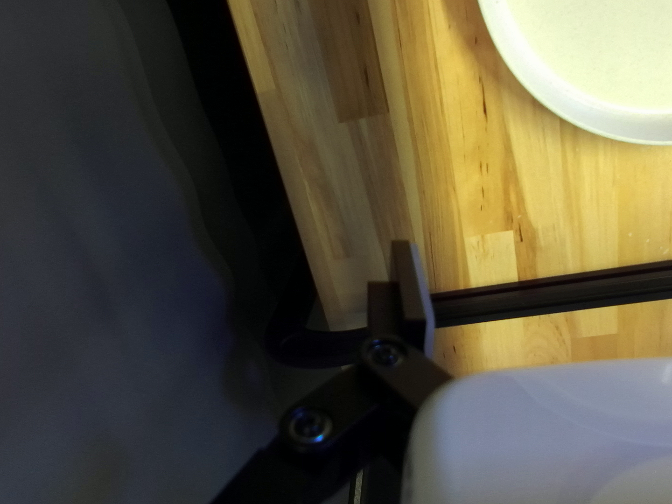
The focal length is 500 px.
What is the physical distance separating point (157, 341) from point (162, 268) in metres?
0.056

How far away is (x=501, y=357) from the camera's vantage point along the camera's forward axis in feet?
1.322

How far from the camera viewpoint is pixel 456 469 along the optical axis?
0.065m

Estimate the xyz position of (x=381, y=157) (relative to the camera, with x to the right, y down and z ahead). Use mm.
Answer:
(32, -64, 340)

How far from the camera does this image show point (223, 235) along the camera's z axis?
18.42 inches

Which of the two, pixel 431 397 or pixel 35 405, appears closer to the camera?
pixel 431 397

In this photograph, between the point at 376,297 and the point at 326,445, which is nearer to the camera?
the point at 326,445

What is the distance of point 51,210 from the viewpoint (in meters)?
0.295

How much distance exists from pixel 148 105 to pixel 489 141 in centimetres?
25.8

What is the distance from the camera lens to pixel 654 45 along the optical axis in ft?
0.941

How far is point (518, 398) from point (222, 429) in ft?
1.295

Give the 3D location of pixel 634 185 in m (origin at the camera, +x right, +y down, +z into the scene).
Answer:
(0.199, -0.044, 0.326)

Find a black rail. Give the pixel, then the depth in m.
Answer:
(558, 287), 0.356 m

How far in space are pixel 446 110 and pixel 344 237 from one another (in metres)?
0.115

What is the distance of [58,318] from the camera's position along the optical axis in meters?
0.290

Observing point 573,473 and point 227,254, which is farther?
point 227,254

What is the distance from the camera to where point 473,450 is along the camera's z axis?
67 millimetres

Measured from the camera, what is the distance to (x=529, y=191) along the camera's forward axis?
1.105 feet
